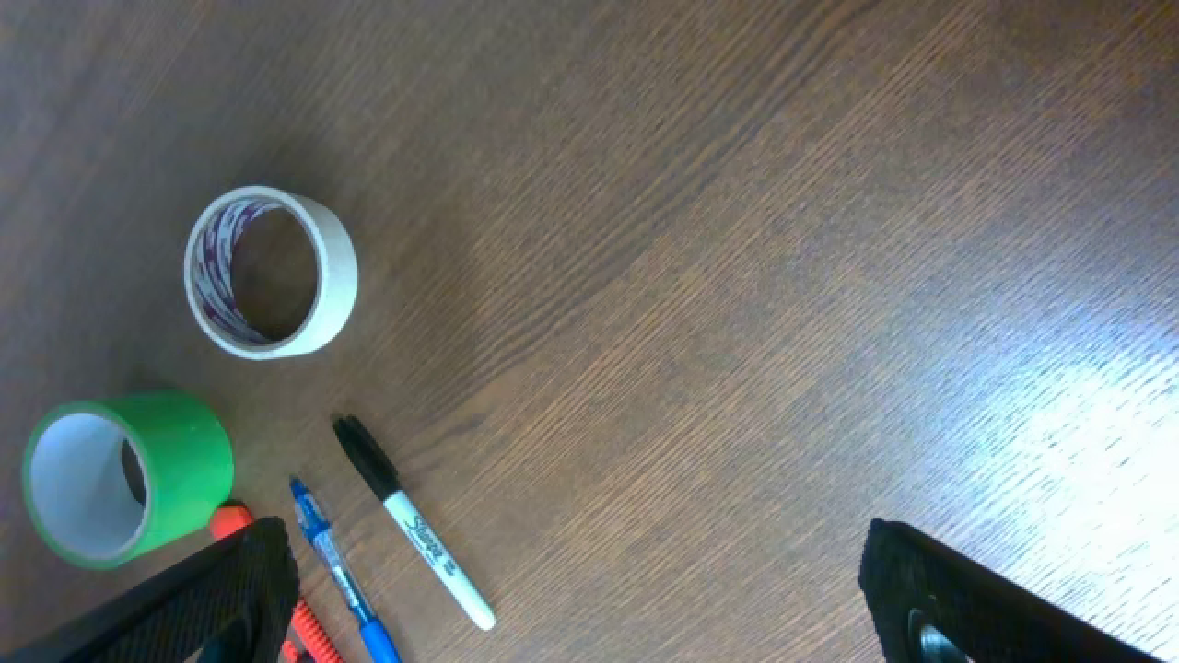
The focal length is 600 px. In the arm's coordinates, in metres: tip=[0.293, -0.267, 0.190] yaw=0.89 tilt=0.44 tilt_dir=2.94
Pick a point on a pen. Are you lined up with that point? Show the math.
Pen: at (371, 461)
Where the gripper would land: (673, 386)
Error right in the image ≈ -0.161 m
Error up in the image ≈ -0.046 m
Image right, in the arm's axes = (cos(yaw), sin(yaw)) = (cos(0.89), sin(0.89)) = (0.629, 0.777)
Image up, in the arm's axes = (-sin(yaw), cos(yaw)) = (-0.777, 0.629)
Move = error right · image right + error up · image up = -0.161 · (0.629, 0.777) + (-0.046) · (-0.777, 0.629) = (-0.066, -0.154) m
Target = tip + move = (0.293, -0.267) + (-0.066, -0.154) = (0.227, -0.421) m
Distance to move = √((-0.066)² + (-0.154)²) = 0.168 m
Lined up (within 0.02 m)? 0.168 ≥ 0.02, so no
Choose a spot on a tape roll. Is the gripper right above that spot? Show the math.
Tape roll: at (227, 218)
Where the gripper would land: (673, 386)
Error right in the image ≈ -0.239 m
Error up in the image ≈ 0.085 m
Image right, in the arm's axes = (cos(yaw), sin(yaw)) = (cos(0.89), sin(0.89)) = (0.629, 0.777)
Image up, in the arm's axes = (-sin(yaw), cos(yaw)) = (-0.777, 0.629)
Move = error right · image right + error up · image up = -0.239 · (0.629, 0.777) + 0.085 · (-0.777, 0.629) = (-0.216, -0.132) m
Target = tip + move = (0.293, -0.267) + (-0.216, -0.132) = (0.077, -0.399) m
Distance to move = √((-0.216)² + (-0.132)²) = 0.253 m
Lined up (within 0.02 m)? 0.253 ≥ 0.02, so no
